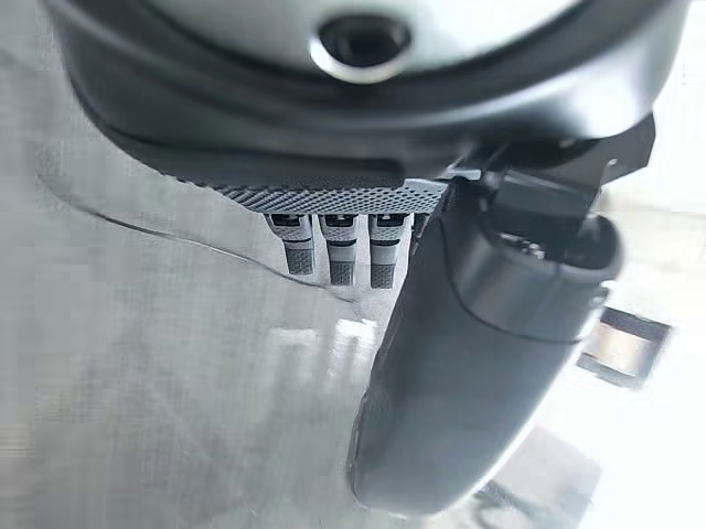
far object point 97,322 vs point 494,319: point 97,322
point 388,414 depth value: 7.9 cm
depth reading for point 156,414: 68.3 cm
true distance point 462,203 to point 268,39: 4.0 cm
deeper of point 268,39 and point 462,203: point 462,203
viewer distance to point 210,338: 71.3 cm
